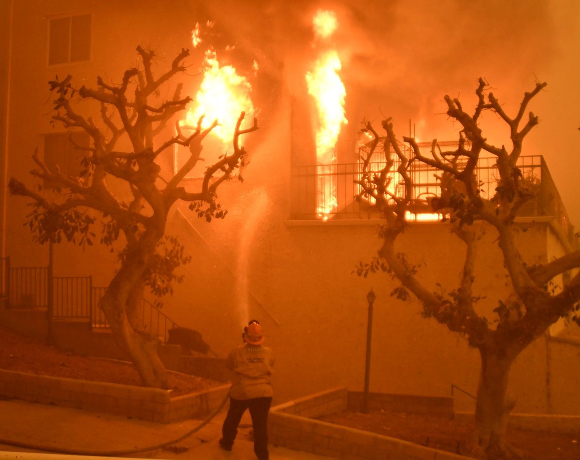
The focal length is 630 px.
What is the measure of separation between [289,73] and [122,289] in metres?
6.99

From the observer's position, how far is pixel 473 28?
51.1 feet

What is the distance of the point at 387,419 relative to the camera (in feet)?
30.8

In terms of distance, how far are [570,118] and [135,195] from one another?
11.0 m

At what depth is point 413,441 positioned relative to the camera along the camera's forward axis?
7777 millimetres

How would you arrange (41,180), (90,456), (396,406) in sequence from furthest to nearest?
(41,180) > (396,406) > (90,456)

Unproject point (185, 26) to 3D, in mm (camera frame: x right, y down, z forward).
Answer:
(-2515, -4884, 15094)

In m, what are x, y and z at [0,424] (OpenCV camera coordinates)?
(-3.35, 2.24, 7.27)

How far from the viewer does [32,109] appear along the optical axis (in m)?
15.4

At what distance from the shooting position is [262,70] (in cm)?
1402

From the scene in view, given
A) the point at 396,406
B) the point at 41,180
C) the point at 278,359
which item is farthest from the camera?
the point at 41,180

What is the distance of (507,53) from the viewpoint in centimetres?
1551

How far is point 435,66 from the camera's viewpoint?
16031 mm

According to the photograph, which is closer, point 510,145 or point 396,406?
point 396,406

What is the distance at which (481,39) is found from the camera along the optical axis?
615 inches

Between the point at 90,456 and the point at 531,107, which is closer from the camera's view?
the point at 90,456

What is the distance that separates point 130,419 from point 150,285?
8.69 ft

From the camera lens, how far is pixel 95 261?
1437 centimetres

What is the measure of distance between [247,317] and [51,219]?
507 centimetres

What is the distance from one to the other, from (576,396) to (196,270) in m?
7.52

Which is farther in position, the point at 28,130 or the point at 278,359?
the point at 28,130

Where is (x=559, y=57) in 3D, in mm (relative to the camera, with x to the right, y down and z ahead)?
(6537, -4185, 15211)

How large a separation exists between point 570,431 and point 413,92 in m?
10.1
